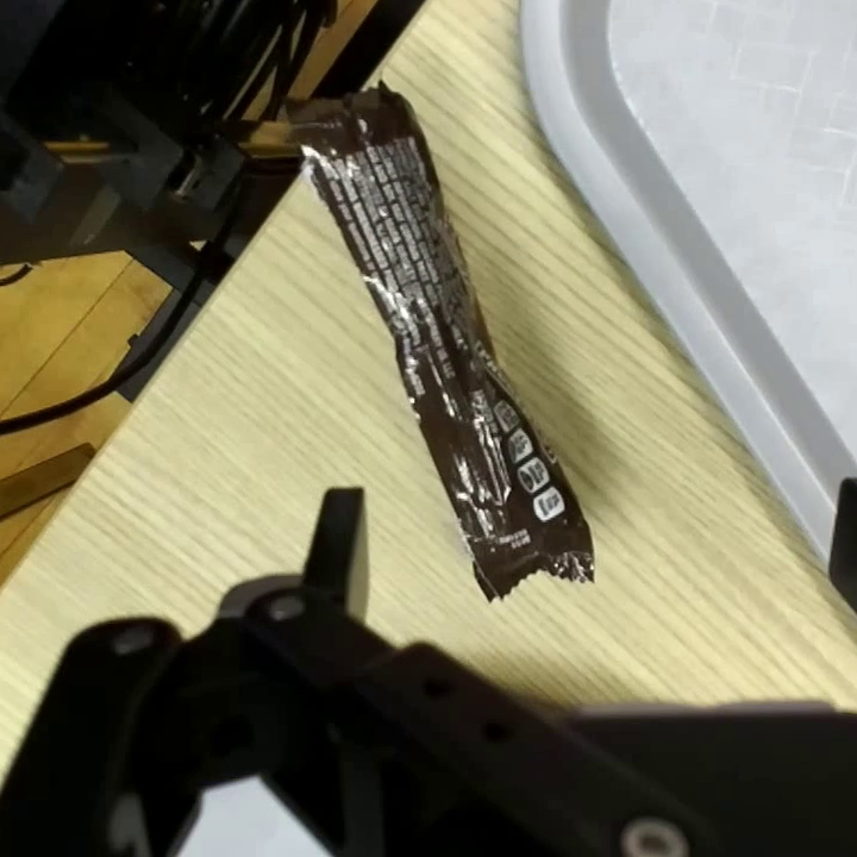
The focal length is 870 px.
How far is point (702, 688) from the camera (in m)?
0.25
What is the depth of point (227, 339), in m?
0.25
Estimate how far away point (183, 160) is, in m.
0.26
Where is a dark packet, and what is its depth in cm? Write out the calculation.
Pixel: (358, 135)
Opposite edges: (342, 100), (540, 569)
Size in pixels = √((540 − 342)² + (569 − 100)²) = 509 px
Physical size ≈ 12.7 cm
Distance = focal length × physical size / size in pixels = 870 × 12.7 / 509 = 21.7 cm
